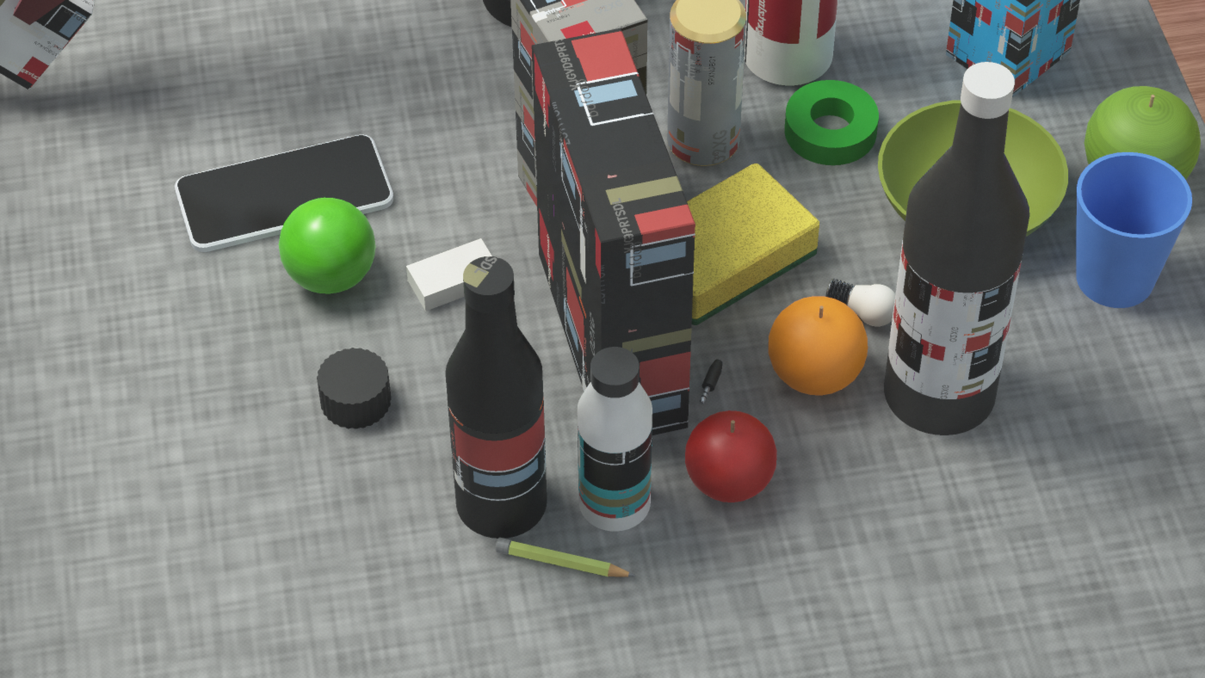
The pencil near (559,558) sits 1.70m from the camera.
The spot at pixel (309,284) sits 1.82m from the camera.
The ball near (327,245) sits 1.80m from the camera.
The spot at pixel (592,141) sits 1.65m from the camera.
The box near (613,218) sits 1.61m from the camera.
